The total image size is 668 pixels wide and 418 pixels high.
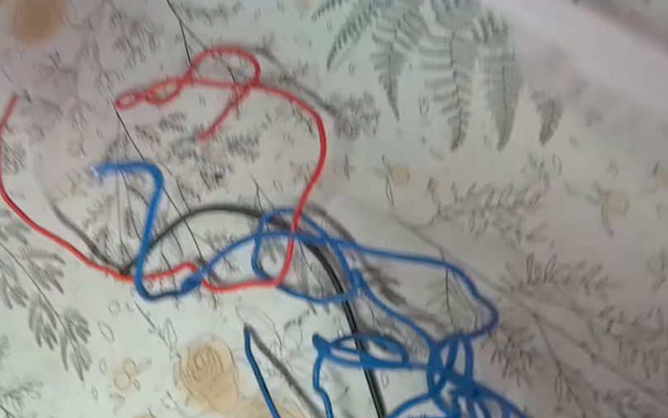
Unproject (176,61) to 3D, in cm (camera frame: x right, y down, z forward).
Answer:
(-8.7, -7.6, 29.0)

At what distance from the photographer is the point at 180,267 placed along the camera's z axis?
26.5 cm

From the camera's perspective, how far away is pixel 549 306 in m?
0.25

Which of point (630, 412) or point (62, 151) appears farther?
point (62, 151)

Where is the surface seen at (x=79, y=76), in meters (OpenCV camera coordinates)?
(-0.145, -0.071, 0.292)

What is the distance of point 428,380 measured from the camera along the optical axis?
249mm

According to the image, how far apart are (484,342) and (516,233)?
0.151ft

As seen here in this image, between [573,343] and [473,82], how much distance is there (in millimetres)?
114

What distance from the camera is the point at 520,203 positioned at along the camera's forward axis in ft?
0.87

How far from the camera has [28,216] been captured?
0.28 meters

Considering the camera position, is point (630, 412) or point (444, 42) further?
point (444, 42)

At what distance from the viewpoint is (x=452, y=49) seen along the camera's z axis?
28.2cm

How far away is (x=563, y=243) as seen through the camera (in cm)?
26.0

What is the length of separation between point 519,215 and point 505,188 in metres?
0.01

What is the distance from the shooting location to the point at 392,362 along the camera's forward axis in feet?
0.82

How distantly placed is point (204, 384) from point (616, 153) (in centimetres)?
20.4

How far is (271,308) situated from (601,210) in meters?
0.15

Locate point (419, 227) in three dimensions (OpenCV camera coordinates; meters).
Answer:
(0.036, 0.007, 0.264)

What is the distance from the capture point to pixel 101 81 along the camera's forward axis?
0.953 feet

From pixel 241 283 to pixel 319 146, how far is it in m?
0.07
